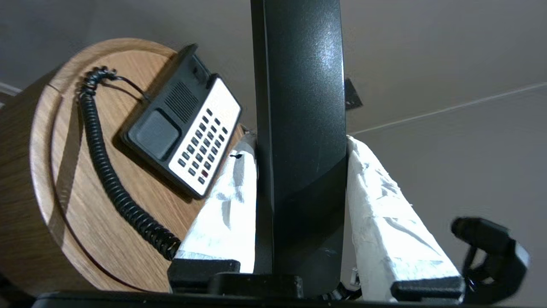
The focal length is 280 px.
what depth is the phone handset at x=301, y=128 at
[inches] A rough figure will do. About 5 inches
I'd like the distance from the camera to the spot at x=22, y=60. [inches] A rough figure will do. About 23 inches
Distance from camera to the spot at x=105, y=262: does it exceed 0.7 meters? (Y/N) N
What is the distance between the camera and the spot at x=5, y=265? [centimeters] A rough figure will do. About 34 centimeters
